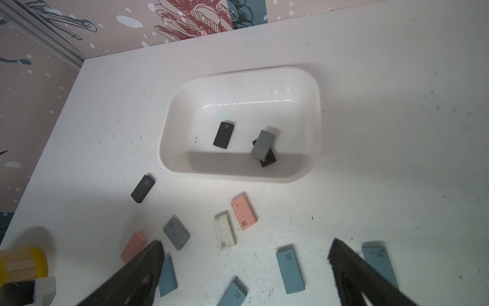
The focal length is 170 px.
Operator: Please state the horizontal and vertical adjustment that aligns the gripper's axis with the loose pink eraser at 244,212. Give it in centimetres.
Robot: left 0.4 cm, then down 10.8 cm
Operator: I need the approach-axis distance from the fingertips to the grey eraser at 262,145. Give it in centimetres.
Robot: 18.9 cm
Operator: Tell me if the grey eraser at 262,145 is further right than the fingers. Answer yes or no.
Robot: yes
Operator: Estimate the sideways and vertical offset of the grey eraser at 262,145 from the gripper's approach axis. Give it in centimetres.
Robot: right 2.6 cm, then down 2.8 cm
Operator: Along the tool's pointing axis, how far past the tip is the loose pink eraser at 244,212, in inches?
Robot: 5.3 in
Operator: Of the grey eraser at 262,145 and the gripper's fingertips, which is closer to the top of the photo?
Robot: the grey eraser at 262,145
